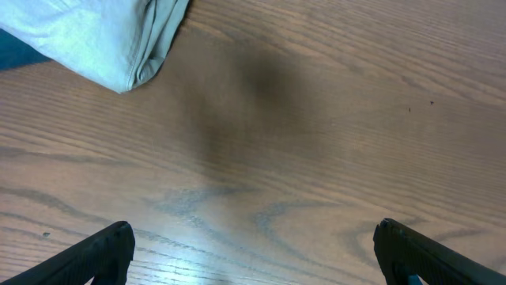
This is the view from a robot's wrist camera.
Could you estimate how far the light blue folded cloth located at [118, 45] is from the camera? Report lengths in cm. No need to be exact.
roughly 26 cm
